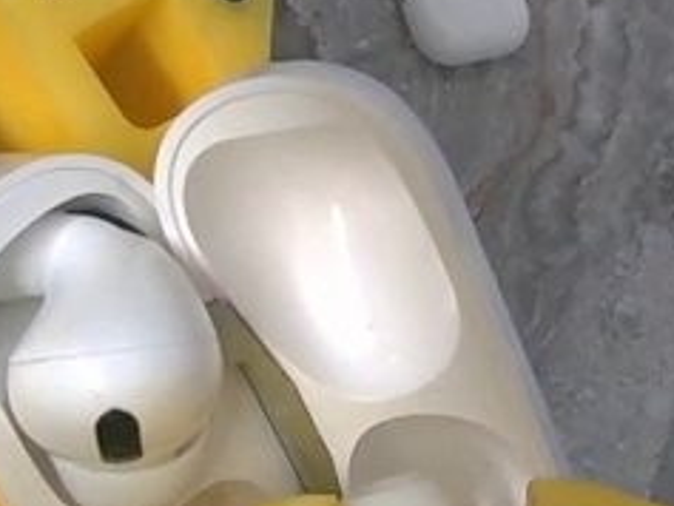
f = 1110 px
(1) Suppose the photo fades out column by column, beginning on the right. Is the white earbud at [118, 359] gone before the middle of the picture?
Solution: no
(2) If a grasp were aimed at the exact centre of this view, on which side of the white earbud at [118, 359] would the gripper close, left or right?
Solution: right
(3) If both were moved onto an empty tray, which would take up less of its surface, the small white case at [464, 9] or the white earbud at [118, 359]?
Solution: the white earbud
